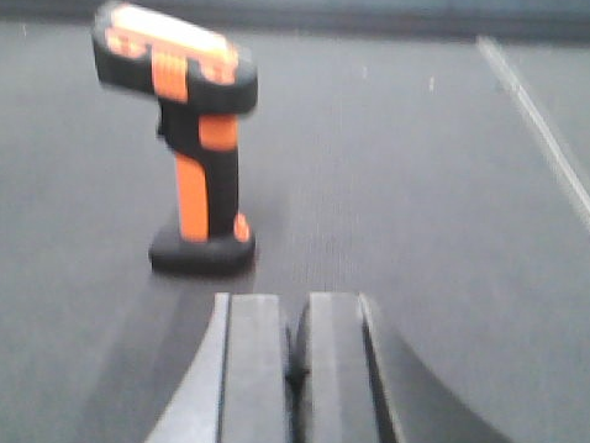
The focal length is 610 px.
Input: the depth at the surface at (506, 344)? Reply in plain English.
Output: The camera is separated from the surface at (506, 344) by 16.0 inches.
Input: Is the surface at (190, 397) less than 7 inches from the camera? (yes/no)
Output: yes
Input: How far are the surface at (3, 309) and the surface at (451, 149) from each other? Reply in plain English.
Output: The direct distance between the surface at (3, 309) and the surface at (451, 149) works out to 17.6 inches.
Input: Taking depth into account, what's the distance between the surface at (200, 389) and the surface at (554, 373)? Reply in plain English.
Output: The surface at (200, 389) and the surface at (554, 373) sit about 13.8 inches from each other.
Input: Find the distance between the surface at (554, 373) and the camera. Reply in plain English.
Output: The camera is separated from the surface at (554, 373) by 15.3 inches.
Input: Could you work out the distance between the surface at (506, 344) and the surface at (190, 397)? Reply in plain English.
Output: A string stretched from the surface at (506, 344) to the surface at (190, 397) would measure 14.1 inches.
